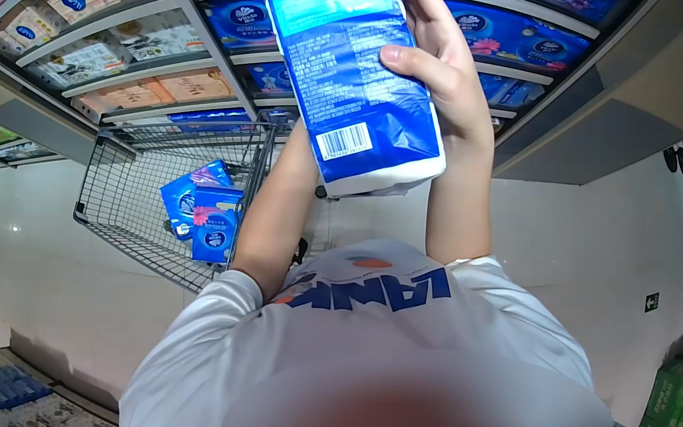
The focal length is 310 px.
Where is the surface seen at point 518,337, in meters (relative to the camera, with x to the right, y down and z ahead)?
(0.158, 0.108, 0.222)

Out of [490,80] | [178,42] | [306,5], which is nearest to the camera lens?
[306,5]

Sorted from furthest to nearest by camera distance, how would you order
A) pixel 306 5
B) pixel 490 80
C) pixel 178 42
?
pixel 490 80
pixel 178 42
pixel 306 5

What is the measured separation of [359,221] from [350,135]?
50.28 inches

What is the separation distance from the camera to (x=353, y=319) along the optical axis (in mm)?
260

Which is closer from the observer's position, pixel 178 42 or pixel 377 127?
pixel 377 127

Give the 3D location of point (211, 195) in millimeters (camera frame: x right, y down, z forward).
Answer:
(-403, -56, 895)

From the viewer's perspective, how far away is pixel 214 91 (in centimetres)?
111.5

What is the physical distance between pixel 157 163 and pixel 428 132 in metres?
1.186

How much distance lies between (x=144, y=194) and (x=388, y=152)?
1150mm

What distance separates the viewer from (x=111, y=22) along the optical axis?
637 millimetres

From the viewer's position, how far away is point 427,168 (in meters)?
0.231

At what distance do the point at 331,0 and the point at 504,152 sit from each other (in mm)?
1583

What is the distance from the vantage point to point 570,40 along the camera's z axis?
611mm

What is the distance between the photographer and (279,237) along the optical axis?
405mm

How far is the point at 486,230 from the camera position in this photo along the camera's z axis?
35.9cm

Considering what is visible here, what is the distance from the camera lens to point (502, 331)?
0.756ft

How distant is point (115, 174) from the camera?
94.6 centimetres

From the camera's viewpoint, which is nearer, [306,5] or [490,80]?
[306,5]

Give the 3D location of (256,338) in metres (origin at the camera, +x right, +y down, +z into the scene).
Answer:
(-0.068, 0.104, 0.231)

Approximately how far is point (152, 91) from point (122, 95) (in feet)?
0.618

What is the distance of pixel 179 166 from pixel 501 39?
1.260 meters
